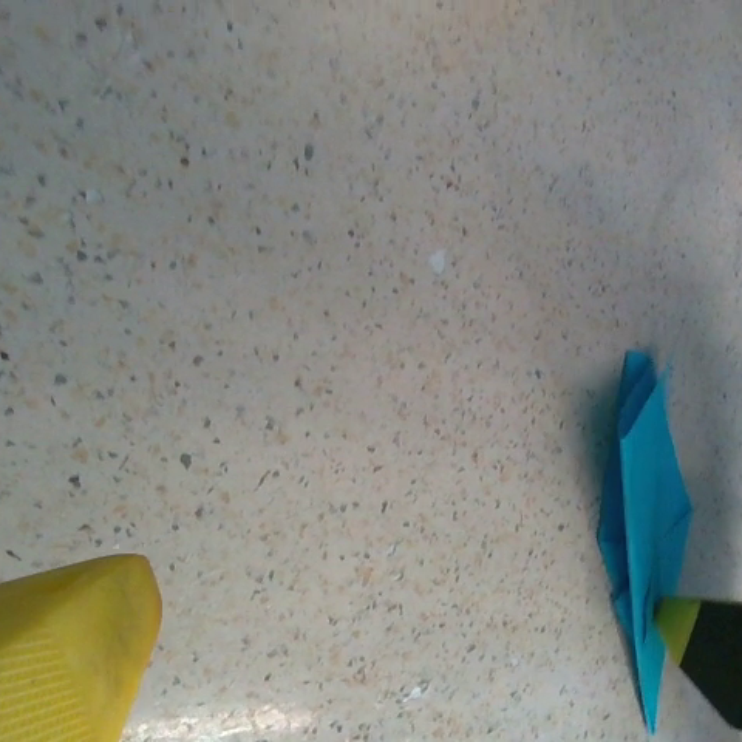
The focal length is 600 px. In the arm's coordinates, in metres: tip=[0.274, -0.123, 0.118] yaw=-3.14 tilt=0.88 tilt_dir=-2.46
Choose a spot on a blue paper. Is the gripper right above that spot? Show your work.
Blue paper: at (643, 524)
Spot straight below the gripper: (197, 495)
Gap right in the picture ≈ 0.226 m
Gap up in the picture ≈ -0.039 m
Picture right, in the arm's axes = (cos(yaw), sin(yaw)) = (cos(-3.14), sin(-3.14)) = (-1.000, -0.002)
Picture up, in the arm's axes = (-sin(yaw), cos(yaw)) = (0.002, -1.000)
Move = gap right × picture right + gap up × picture up = 0.226 × (-1.000, -0.002) + (-0.039) × (0.002, -1.000) = (-0.226, 0.039) m
New position = tip + move = (0.274, -0.123) + (-0.226, 0.039) = (0.048, -0.084) m
Distance to move = √((-0.226)² + 0.039²) = 0.229 m
Lined up (within 0.02 m)? 0.229 ≥ 0.02, so no
